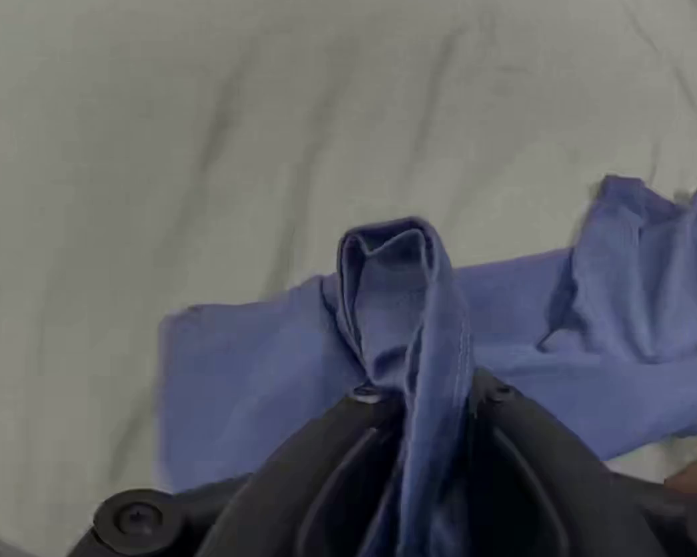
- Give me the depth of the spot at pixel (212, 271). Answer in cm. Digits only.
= 20.1
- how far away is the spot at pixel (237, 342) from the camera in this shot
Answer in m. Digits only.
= 0.173
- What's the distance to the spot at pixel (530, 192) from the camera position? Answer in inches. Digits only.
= 8.8
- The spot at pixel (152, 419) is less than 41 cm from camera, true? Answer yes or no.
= Yes.
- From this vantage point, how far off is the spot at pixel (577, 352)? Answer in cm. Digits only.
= 16.7
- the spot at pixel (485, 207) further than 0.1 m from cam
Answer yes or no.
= Yes.
